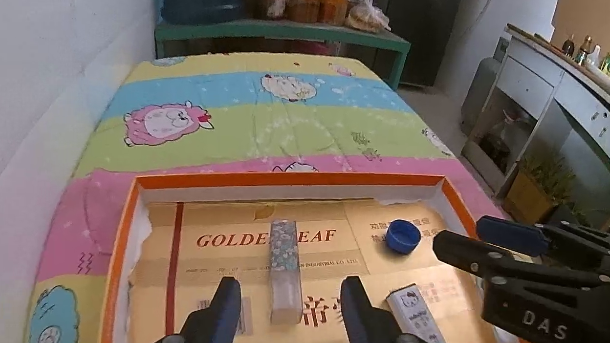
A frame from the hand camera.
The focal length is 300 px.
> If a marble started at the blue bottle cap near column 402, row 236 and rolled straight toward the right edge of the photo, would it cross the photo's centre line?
no
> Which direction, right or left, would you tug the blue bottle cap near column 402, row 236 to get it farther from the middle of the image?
right
